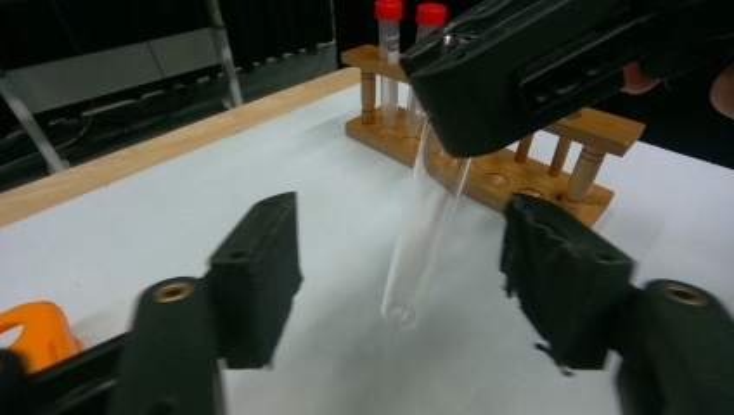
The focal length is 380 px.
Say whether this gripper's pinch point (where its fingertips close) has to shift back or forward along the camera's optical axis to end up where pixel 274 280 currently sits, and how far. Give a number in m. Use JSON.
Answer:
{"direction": "back", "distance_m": 0.031}

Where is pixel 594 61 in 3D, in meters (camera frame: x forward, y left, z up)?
(0.075, -0.045, 0.029)

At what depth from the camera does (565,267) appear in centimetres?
7.5

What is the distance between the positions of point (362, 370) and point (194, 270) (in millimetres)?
136

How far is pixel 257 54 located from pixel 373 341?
231.0cm

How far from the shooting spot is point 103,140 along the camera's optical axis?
1.618 m

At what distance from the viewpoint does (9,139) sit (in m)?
1.639

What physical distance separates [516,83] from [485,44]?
0.034 ft

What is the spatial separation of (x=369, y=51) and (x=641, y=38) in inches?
11.75

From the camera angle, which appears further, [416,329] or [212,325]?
[416,329]

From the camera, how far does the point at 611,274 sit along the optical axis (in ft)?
0.222

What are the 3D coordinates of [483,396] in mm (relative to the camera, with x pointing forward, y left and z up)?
(191, -60, -97)

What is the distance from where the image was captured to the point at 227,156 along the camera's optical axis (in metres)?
0.369

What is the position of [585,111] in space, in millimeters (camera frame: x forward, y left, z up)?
(249, -146, 65)

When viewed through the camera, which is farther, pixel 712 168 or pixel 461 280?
pixel 712 168

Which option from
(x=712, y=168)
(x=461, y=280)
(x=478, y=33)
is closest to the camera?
(x=478, y=33)

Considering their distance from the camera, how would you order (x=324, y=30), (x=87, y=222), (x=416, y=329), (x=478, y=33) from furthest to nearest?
(x=324, y=30) → (x=87, y=222) → (x=416, y=329) → (x=478, y=33)

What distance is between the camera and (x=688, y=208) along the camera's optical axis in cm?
30.0

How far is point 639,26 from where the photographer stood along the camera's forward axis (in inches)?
2.72

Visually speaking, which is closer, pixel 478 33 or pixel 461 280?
pixel 478 33

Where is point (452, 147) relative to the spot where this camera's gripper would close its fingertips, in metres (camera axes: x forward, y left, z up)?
(-0.027, -0.010, 0.021)

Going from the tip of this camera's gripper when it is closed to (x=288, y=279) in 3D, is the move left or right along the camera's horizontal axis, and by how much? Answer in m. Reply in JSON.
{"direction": "left", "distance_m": 0.029}

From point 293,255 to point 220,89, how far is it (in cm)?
217.1

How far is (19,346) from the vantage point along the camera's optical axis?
0.540 feet

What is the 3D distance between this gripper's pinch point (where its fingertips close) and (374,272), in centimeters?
14.6

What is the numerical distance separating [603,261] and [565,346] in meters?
0.020

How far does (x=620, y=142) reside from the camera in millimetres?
218
